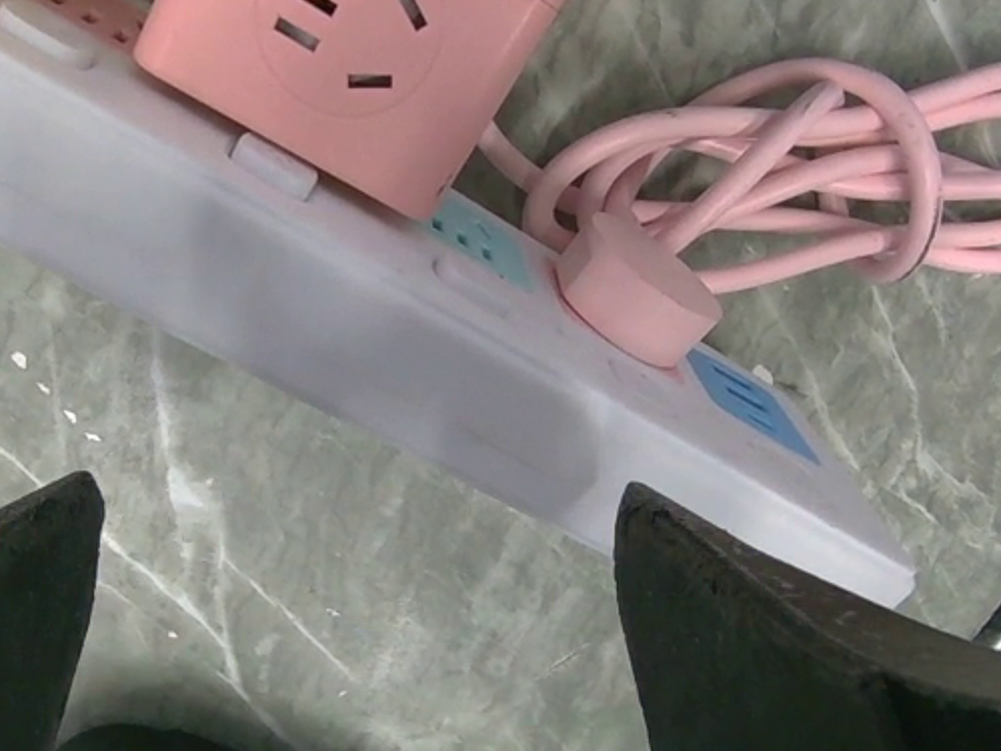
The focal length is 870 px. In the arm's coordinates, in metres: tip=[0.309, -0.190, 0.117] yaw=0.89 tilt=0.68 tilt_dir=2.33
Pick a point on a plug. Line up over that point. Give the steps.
Plug: at (633, 289)
Spot straight below the gripper: (333, 376)
Error right in the picture ≈ 0.059 m
Error up in the picture ≈ 0.032 m
Picture right, in the arm's axes = (cos(yaw), sin(yaw)) = (cos(0.89), sin(0.89)) = (0.629, 0.777)
Picture up, in the arm's axes = (-sin(yaw), cos(yaw)) = (-0.777, 0.629)
Move = error right × picture right + error up × picture up = 0.059 × (0.629, 0.777) + 0.032 × (-0.777, 0.629) = (0.012, 0.066) m
Goal = tip + move = (0.309, -0.190) + (0.012, 0.066) = (0.321, -0.124) m
Distance to move = √(0.012² + 0.066²) = 0.067 m
Lined up before moving (within 0.02 m)? 0.067 ≥ 0.02, so no
